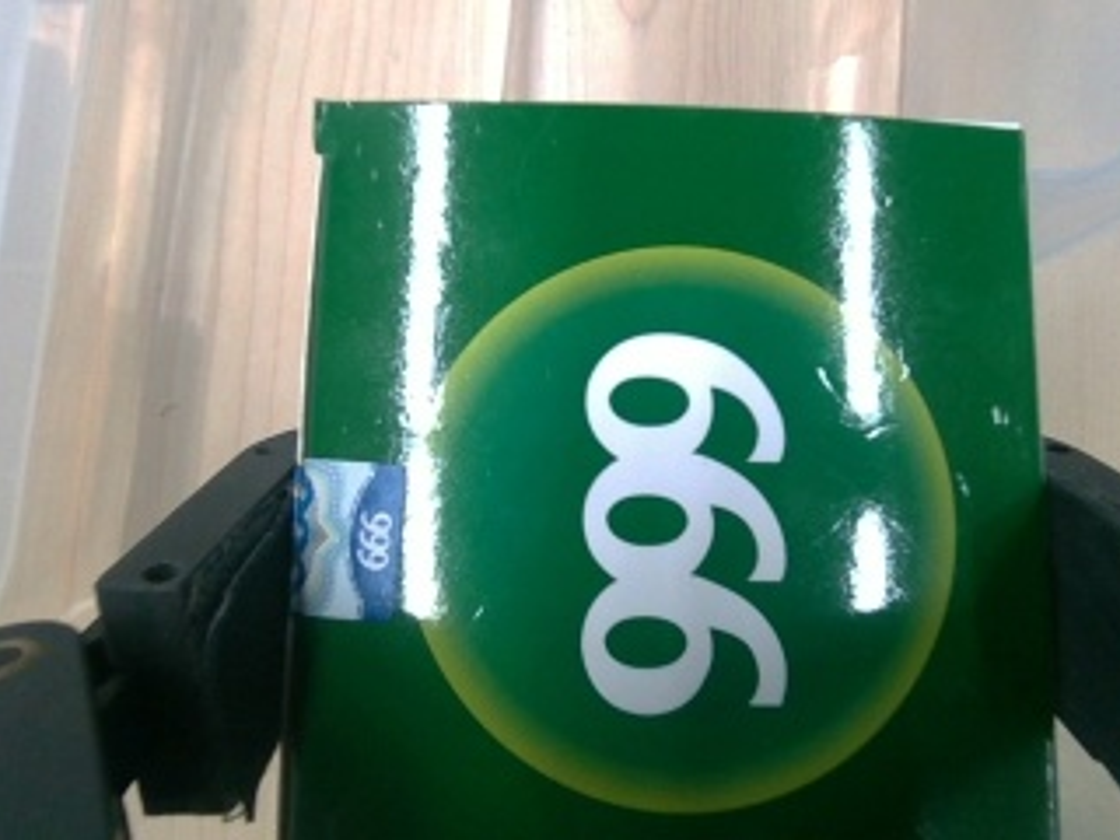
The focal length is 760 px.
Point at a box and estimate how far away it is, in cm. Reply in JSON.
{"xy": [670, 474], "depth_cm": 7.6}
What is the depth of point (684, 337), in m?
0.078
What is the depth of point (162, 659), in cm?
6.4
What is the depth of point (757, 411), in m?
0.077
